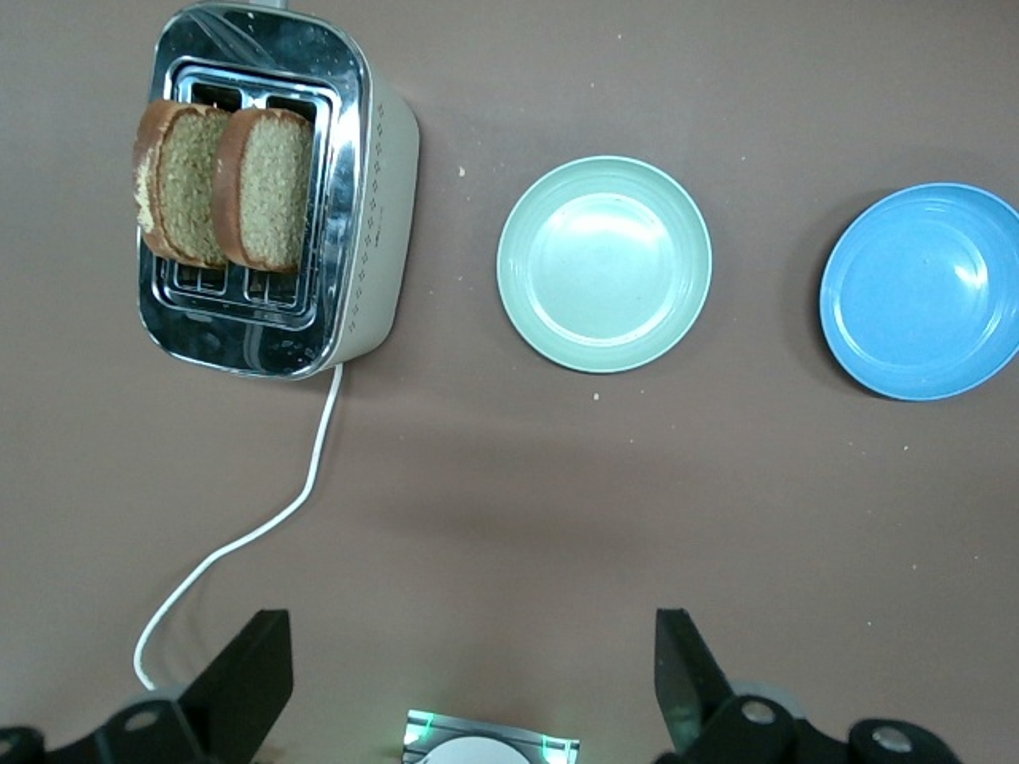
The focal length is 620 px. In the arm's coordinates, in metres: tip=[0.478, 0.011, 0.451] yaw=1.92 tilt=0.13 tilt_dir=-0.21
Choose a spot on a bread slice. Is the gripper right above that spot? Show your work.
Bread slice: at (263, 159)
Spot straight below the gripper: (537, 358)
Offset right in the image ≈ -0.167 m
Offset up in the image ≈ 0.161 m
Image right, in the arm's axes = (cos(yaw), sin(yaw)) = (cos(1.92), sin(1.92)) = (-0.342, 0.940)
Image up, in the arm's axes = (-sin(yaw), cos(yaw)) = (-0.940, -0.342)
Move = offset right * image right + offset up * image up = -0.167 * (-0.342, 0.940) + 0.161 * (-0.940, -0.342) = (-0.094, -0.212) m
New position = tip + move = (0.478, 0.011) + (-0.094, -0.212) = (0.384, -0.201) m
Length of the move = sqrt((-0.094)^2 + (-0.212)^2) = 0.232 m
Lined up (within 0.02 m)? 0.232 >= 0.02, so no
